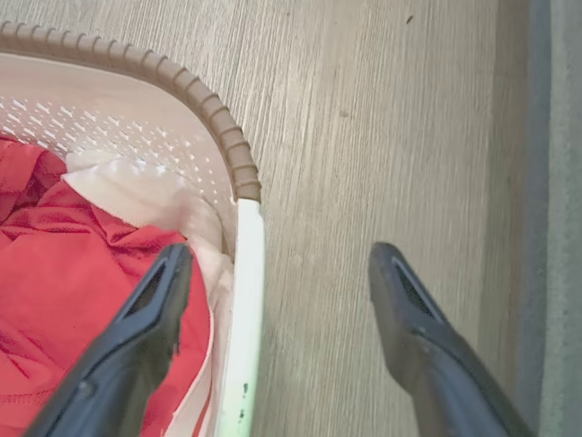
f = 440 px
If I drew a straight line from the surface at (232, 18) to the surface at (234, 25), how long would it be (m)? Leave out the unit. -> 0.007
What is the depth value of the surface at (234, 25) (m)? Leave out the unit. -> 0.340
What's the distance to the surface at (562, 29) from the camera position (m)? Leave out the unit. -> 0.189
